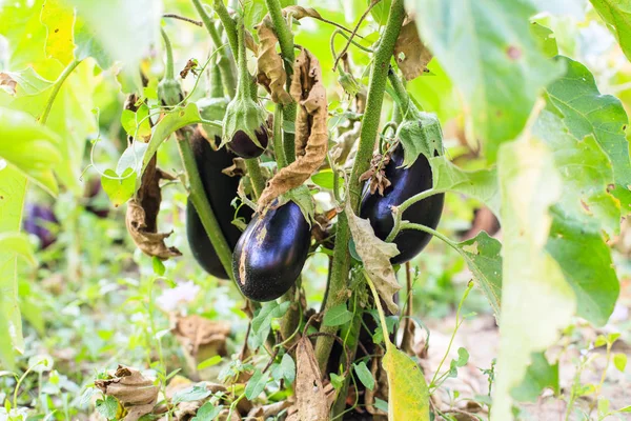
Which one is more in the foreground, the dried brown leaf @ (x=305, y=128) or the thick green stem @ (x=204, y=206)? Return JSON.
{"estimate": "dried brown leaf"}
how wide the eggplant @ (x=217, y=202) is, in cm? Return JSON.
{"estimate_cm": 7.1}
Camera distance of the green leaf @ (x=592, y=116), in cm? Return JSON.
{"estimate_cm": 97.7}
gripper aperture needed for the thick green stem @ (x=204, y=206), in cm? Return JSON.
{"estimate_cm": 1.7}
